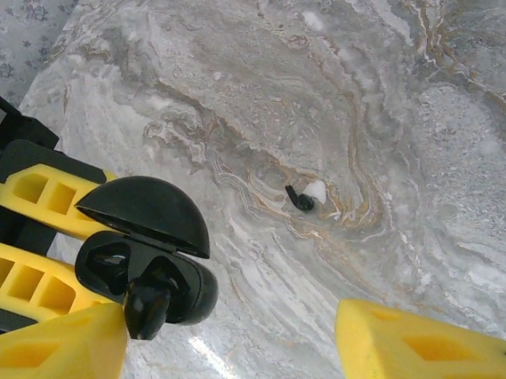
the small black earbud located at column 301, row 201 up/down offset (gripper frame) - down 6.4 centimetres
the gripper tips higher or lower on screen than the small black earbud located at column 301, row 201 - lower
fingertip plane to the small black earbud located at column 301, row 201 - 19.0 centimetres
